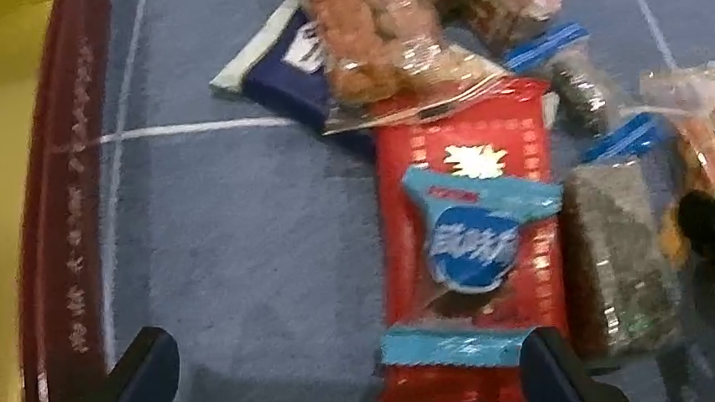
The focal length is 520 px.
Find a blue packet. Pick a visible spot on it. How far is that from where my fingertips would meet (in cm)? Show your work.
Where the fingertips would meet: pixel (350, 329), depth: about 13.1 cm
Blue packet: pixel (472, 217), depth: about 13.0 cm
Ahead = object depth - fingertip depth = 13.0 - 13.1 = -0.1 cm
Right of the fingertips: about 3.1 cm
Down from the fingertips: about -2.9 cm
Distance = sqrt(ahead^2 + right^2 + down^2) = sqrt((-0.1)^2 + 3.1^2 + (-2.9)^2) = 4.2 cm
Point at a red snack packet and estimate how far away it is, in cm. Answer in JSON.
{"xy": [491, 138], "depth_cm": 15.7}
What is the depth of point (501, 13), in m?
0.189
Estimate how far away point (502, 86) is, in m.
0.163
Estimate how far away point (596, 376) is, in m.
0.154
